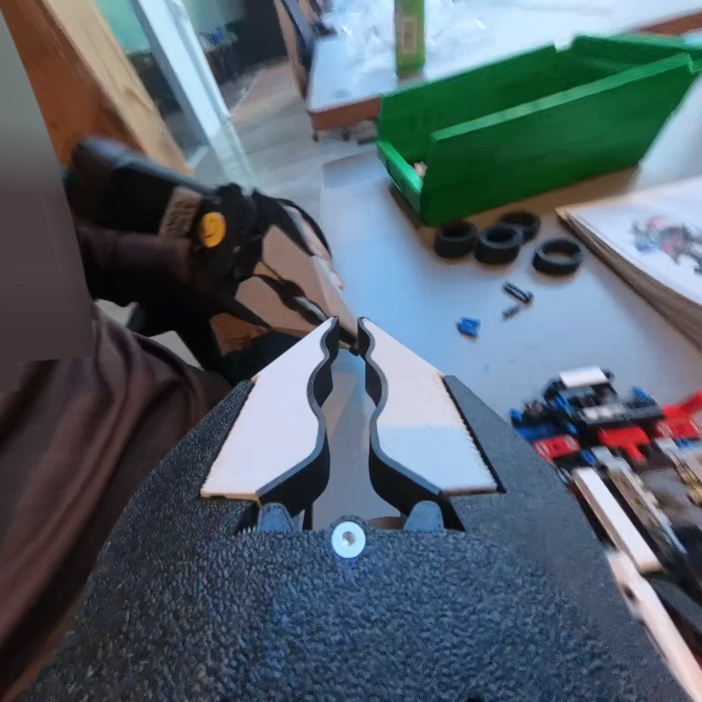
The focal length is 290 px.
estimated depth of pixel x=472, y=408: 85 mm
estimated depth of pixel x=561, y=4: 701 mm
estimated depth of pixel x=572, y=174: 348 mm
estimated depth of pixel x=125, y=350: 262 mm
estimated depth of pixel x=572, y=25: 563 mm
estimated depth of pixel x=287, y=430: 77 mm
